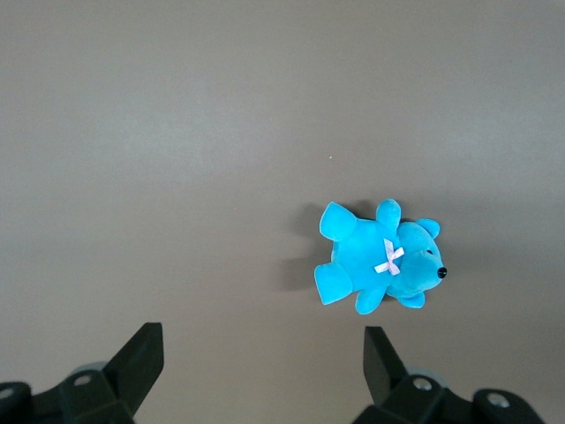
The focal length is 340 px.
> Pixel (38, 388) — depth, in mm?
Pixel (38, 388) sits about 651 millimeters away.
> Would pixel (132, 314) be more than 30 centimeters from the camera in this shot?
yep
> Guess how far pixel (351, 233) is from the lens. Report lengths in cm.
Depth: 51.4 centimeters.
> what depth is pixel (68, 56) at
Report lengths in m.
0.514 meters from the camera.
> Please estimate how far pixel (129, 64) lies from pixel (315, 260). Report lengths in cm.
I'd say 42.1 centimeters.
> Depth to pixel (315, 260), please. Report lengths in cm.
Depth: 57.6 centimeters.
